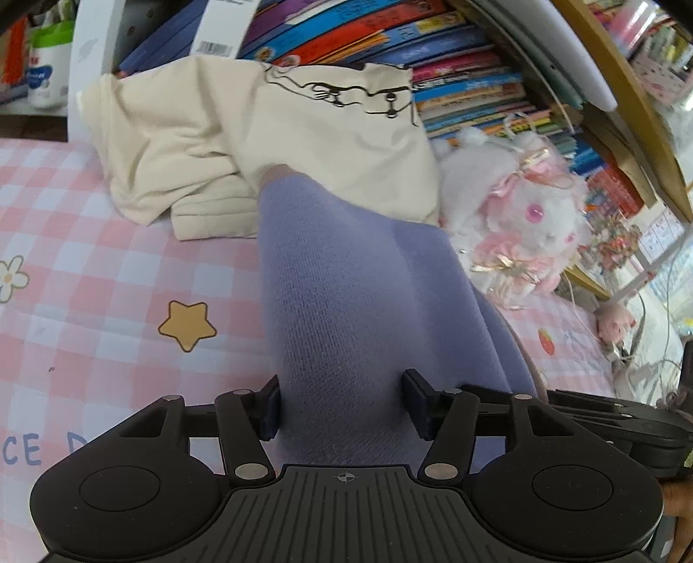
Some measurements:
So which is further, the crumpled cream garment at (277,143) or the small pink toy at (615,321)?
small pink toy
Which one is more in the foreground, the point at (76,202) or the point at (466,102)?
point at (76,202)
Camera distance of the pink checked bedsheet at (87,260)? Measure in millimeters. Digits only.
162
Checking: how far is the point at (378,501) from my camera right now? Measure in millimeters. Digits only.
52
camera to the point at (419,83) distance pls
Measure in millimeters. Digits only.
288
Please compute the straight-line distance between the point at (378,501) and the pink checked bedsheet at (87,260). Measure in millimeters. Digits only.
219
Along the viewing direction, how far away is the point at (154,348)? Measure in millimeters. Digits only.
159
